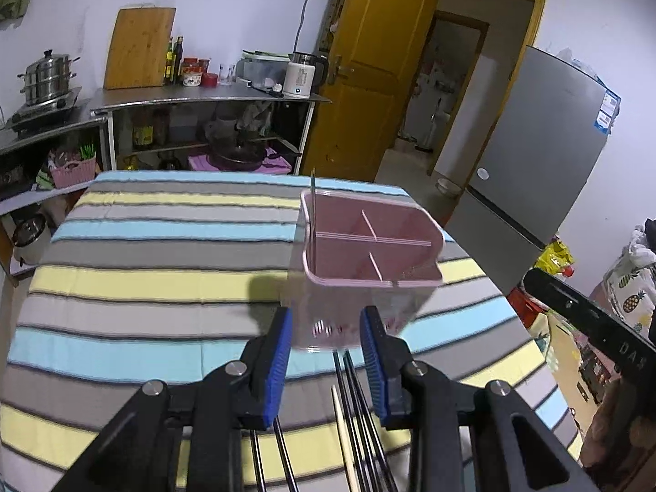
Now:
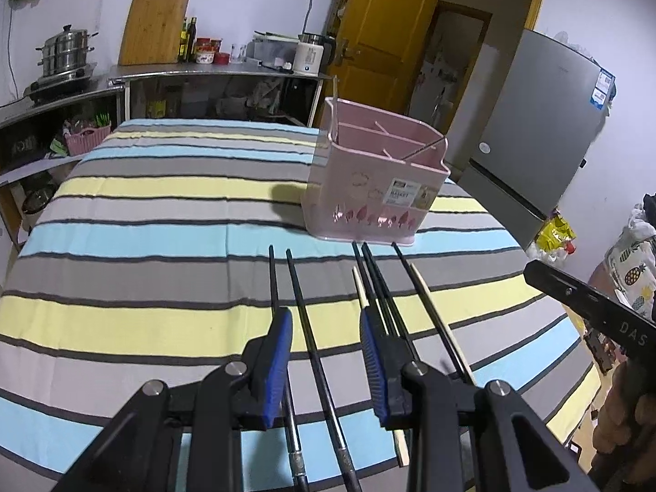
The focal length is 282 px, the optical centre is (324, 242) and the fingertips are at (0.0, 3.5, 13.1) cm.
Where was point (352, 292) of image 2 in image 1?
[330, 413]
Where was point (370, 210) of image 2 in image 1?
[353, 323]
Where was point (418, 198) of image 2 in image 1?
[406, 307]
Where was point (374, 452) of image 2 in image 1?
out of view
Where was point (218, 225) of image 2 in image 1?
[192, 344]
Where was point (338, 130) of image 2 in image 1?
[314, 246]
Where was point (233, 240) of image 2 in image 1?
[209, 361]
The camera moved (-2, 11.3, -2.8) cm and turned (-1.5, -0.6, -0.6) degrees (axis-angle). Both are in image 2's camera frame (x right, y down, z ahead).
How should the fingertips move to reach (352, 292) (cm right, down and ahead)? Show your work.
Same point in image 1: (330, 413)
Lens distortion: too large to triangulate
Depth by eye ~ 27.0 cm
Right of the camera = (x - centre x) * depth / focal length = (352 - 324) * 27.0 / 282 = 2.7 cm
Down from the camera = (y - centre y) * depth / focal length = (292 - 242) * 27.0 / 282 = 4.8 cm
From the fingertips = (right, down, depth) - fingertips = (2.7, 4.8, 27.0) - (0.0, 3.5, 13.1) = (2.7, 1.3, 13.9) cm
Is that point where the fingertips would close? no
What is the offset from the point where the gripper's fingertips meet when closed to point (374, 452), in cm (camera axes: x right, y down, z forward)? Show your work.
Same point in image 1: out of view, so can't triangulate
Depth by eye ~ 15.7 cm
Right of the camera ~ 3.5 cm
Down from the camera ~ 15.0 cm
From the fingertips = (right, down, depth) - fingertips = (3.5, 15.0, 15.7) - (0.0, 3.5, 13.1) = (3.5, 11.5, 2.6) cm
Is that point where the fingertips would close? no
